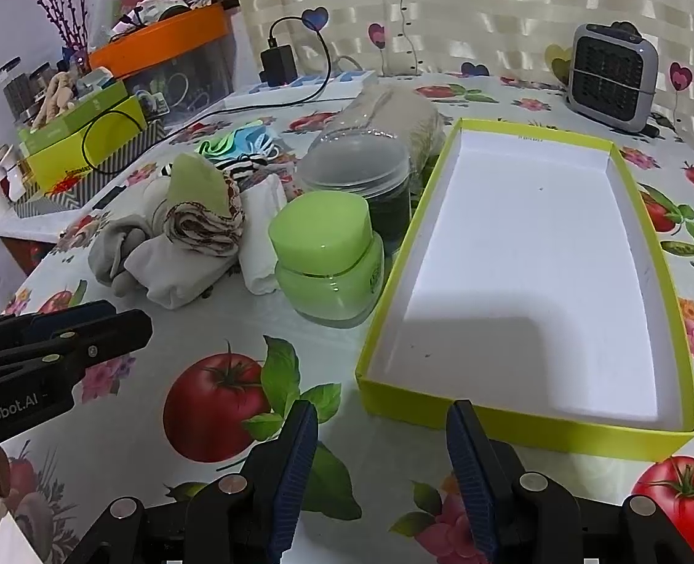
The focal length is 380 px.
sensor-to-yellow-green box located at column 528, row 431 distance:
5 inches
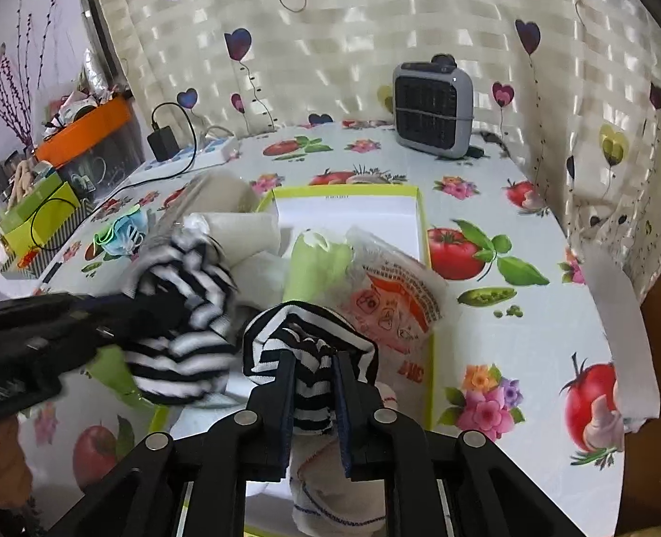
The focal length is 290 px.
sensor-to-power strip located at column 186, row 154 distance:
19 inches
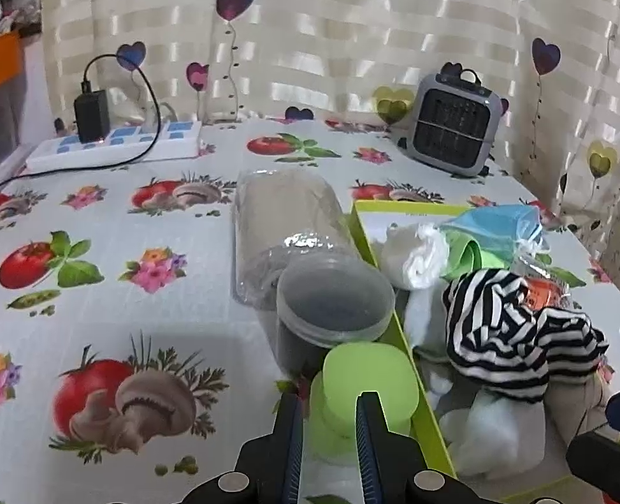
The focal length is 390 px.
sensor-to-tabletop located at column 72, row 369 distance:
9 inches
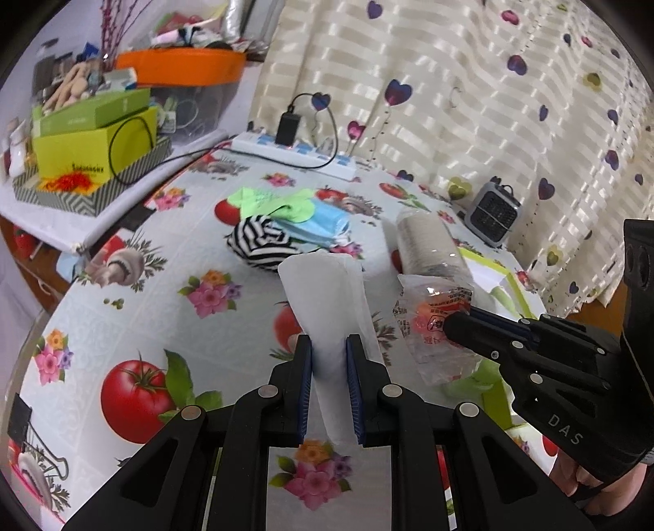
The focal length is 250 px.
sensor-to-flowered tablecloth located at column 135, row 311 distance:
7 inches
